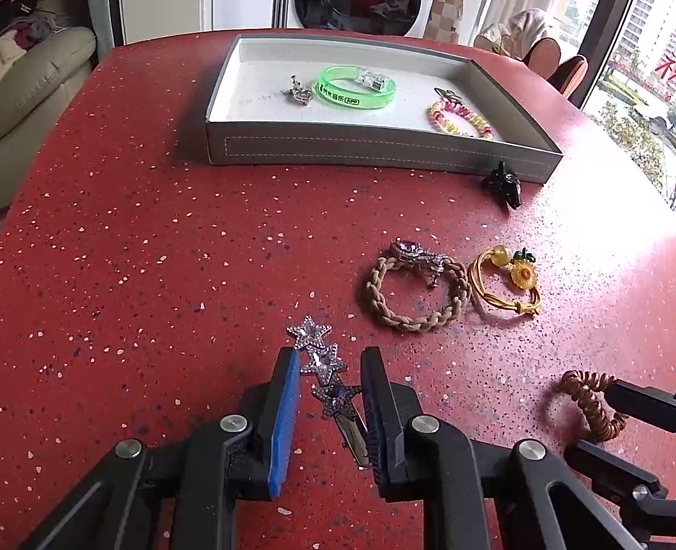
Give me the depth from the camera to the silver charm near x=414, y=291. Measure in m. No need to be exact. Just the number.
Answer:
0.19
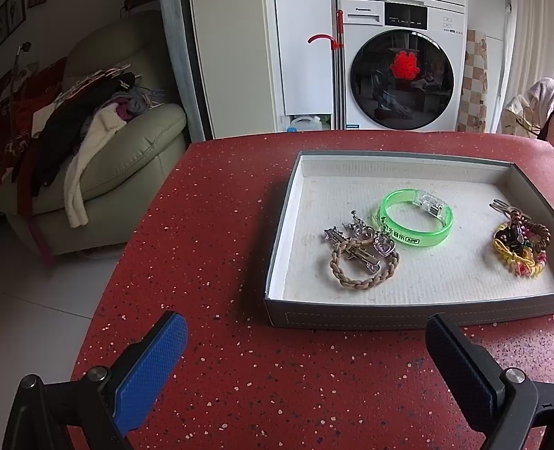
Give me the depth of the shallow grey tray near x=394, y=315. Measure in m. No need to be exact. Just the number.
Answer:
0.16
